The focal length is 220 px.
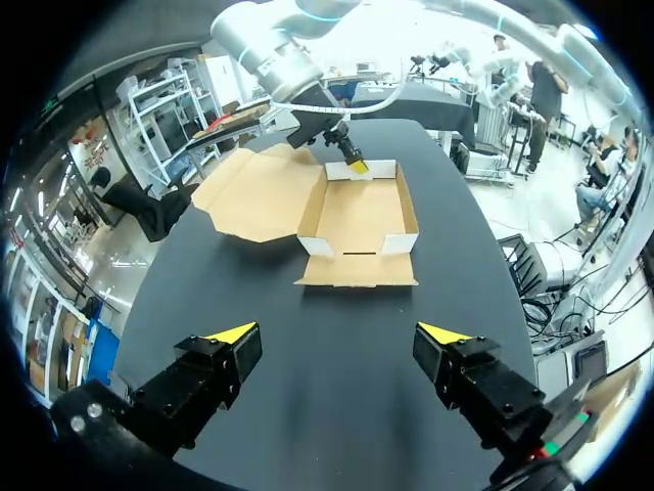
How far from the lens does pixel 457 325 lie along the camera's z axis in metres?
0.213

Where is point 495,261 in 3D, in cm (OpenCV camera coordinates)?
(23.2, 1.2, 25.4)

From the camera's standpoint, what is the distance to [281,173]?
0.346 meters

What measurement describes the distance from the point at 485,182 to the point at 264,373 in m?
2.109

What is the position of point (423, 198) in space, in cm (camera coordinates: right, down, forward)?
(15.8, -9.8, 36.0)

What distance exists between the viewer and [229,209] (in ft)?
0.927

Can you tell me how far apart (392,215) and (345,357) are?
228mm

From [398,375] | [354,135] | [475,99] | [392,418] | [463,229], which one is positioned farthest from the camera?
[475,99]

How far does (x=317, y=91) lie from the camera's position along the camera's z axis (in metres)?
0.272

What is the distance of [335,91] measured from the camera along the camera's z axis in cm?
314.6

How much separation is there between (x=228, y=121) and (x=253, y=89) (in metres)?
3.093

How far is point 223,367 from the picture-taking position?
2.60 inches

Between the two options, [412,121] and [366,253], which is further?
[412,121]

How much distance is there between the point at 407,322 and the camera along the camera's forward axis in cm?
22.9

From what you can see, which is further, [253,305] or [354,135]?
[354,135]

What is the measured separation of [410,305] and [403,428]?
0.471 feet

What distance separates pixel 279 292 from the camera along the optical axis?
283 mm

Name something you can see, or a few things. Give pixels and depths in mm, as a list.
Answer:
- cardboard box (358, 219): 342 mm
- lid (257, 188): 315 mm
- dark table (337, 410): 178 mm
